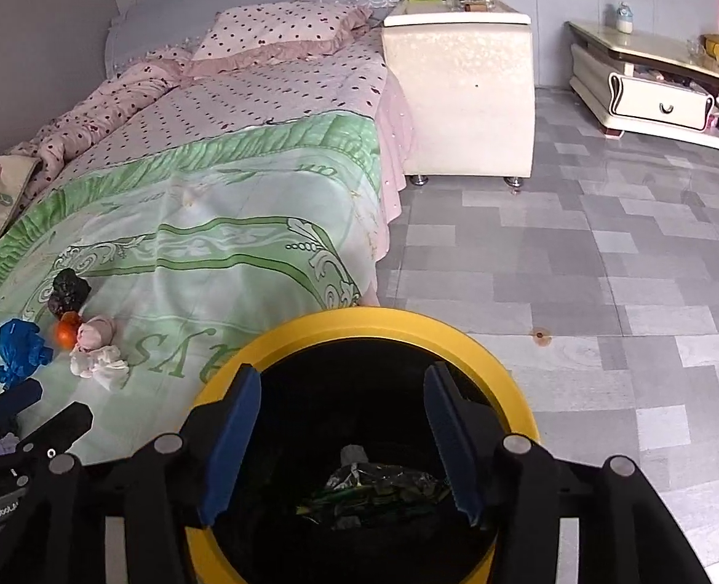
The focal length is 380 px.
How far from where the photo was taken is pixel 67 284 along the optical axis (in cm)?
43.1

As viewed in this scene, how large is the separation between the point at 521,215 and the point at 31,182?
1721mm

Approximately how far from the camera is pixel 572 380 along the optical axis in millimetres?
729

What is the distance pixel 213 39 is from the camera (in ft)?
4.536

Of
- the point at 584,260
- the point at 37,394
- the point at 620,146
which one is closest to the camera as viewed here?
the point at 37,394

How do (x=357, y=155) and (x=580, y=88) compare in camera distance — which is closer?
(x=357, y=155)

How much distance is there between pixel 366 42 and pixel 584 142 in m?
1.038

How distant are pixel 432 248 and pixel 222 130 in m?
0.664

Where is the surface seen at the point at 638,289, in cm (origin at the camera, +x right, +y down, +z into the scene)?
(77.6, 0.3, 84.3)

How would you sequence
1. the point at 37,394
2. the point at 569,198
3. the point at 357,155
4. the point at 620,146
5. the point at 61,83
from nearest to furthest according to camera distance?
the point at 37,394
the point at 357,155
the point at 569,198
the point at 620,146
the point at 61,83

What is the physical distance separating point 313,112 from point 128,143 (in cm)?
71.2

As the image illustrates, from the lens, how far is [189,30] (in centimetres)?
159.3

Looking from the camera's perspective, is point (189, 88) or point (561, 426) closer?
point (561, 426)

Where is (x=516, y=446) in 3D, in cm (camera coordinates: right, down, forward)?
(3.7, 3.6, 7.7)

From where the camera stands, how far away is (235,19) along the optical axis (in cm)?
138.7

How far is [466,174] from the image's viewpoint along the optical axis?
1243 millimetres

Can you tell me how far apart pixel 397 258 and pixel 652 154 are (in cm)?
137.0

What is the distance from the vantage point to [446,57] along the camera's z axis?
0.937 meters

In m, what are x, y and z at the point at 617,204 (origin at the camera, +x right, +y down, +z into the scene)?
(0.914, -0.295, 1.083)

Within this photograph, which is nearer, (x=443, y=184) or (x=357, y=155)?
(x=357, y=155)

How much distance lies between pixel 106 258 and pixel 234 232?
0.915 feet

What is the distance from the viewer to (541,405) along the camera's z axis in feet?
2.331

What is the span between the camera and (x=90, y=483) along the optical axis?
0.208ft
